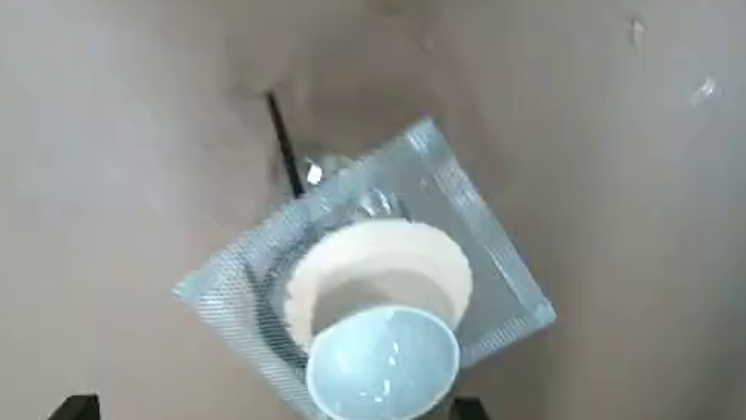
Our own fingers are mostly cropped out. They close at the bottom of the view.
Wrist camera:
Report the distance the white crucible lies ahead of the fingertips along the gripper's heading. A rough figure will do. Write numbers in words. four inches
